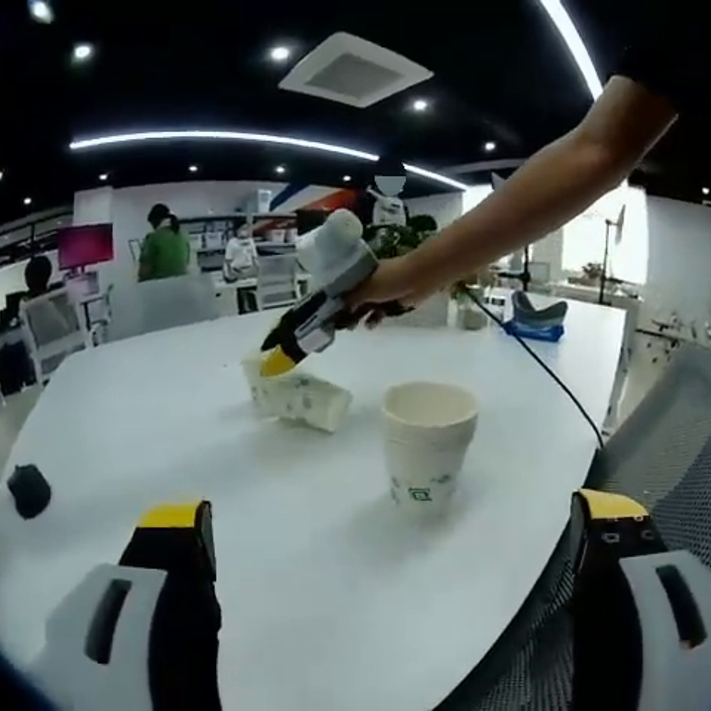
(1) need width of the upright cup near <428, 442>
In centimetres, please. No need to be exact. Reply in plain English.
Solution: About 6 cm across.
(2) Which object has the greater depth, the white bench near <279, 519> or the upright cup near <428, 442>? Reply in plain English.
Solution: The white bench is deeper.
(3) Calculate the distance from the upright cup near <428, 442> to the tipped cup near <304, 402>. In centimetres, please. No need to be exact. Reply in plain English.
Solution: That's roughly 20 cm.
